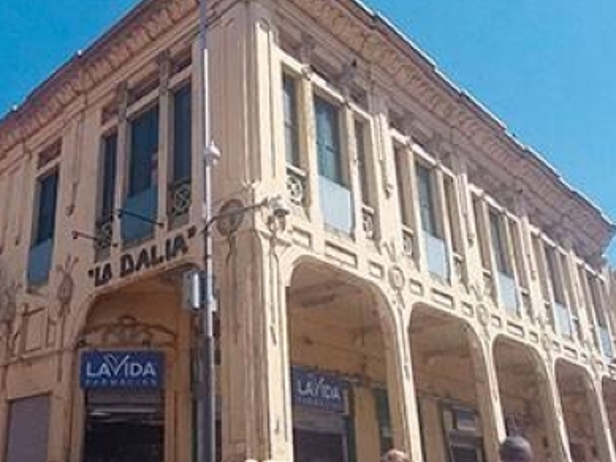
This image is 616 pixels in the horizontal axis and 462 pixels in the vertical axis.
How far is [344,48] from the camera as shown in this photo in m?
14.7

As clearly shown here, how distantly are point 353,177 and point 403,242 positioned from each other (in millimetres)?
2025

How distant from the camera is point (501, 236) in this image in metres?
19.5

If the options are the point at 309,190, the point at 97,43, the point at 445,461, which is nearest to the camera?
the point at 309,190

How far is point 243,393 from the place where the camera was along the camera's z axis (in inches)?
361

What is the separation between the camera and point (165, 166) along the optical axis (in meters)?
12.0

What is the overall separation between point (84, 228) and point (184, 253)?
12.0 feet

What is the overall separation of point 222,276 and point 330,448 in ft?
22.4

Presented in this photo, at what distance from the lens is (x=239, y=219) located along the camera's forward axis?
10259mm

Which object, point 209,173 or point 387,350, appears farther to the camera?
point 387,350

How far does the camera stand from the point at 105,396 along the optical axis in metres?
12.2

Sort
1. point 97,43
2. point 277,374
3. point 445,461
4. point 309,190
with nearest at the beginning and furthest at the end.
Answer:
point 277,374
point 309,190
point 97,43
point 445,461

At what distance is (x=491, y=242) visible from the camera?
18413mm

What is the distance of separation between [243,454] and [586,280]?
736 inches

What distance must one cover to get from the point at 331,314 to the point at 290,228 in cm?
489

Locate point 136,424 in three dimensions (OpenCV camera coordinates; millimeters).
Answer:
(-3718, 4189, 12824)

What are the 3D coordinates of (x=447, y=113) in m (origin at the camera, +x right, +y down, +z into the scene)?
(3.45, -3.08, 18.04)

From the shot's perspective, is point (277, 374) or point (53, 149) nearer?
point (277, 374)

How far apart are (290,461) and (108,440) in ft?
17.8

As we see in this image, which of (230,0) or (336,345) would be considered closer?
(230,0)

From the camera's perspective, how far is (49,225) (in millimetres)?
14676

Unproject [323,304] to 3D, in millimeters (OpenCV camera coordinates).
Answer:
(256, 1705, 14753)

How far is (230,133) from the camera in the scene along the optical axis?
11.2 metres
